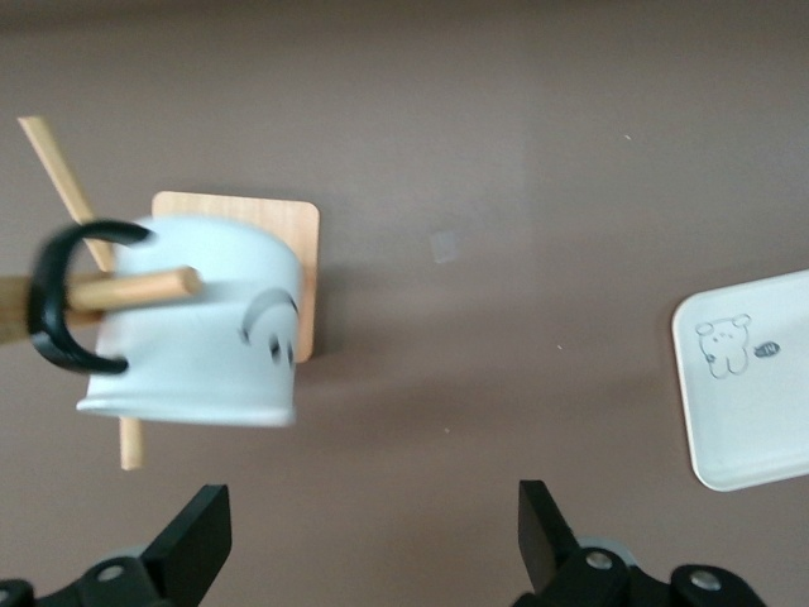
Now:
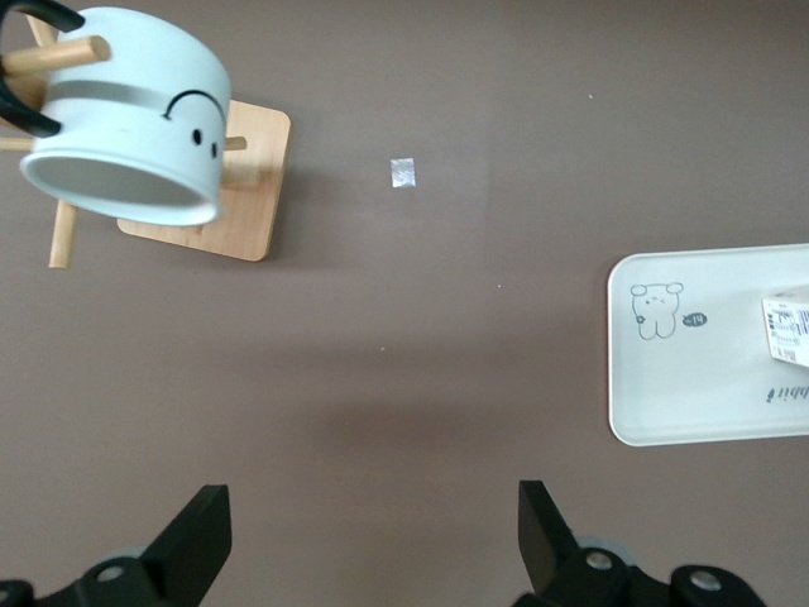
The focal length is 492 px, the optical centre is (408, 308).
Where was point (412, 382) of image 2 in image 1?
[483, 460]
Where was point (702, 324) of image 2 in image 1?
[775, 353]
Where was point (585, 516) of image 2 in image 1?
hidden
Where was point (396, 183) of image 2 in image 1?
[437, 258]
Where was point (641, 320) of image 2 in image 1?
[711, 359]
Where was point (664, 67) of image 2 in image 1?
[699, 95]
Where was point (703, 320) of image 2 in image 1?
[776, 349]
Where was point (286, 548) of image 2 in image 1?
out of view
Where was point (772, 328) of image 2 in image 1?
out of view
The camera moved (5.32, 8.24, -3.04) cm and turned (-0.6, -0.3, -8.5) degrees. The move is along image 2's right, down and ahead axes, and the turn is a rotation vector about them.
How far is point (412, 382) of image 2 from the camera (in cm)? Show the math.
Same point in image 1: (483, 460)
Lens distortion: small
Corrected for the turn = (483, 460) rotated by (0.6, 0.3, 8.5) degrees = (463, 464)
Parallax in y = 464 - 382 = 82 px
Pixels from centre = 464 - 308 = 156 px
Depth = (focal length * move down - pixels from centre * move ahead) / parallax = (492 * 8.24 - 156 * (-3.04)) / 82 = (4054.08 - (-474.24)) / 82 = 4528.32 / 82 = 55.2 cm
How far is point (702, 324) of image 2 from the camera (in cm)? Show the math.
Same point in image 1: (775, 353)
Lens distortion: small
Corrected for the turn = (775, 353) rotated by (0.6, 0.3, 8.5) degrees = (768, 402)
Parallax in y = 402 - 324 = 78 px
Pixels from centre = 402 - 308 = 94 px
Depth = (focal length * move down - pixels from centre * move ahead) / parallax = (492 * 8.24 - 94 * (-3.04)) / 78 = (4054.08 - (-285.76)) / 78 = 4339.84 / 78 = 55.6 cm
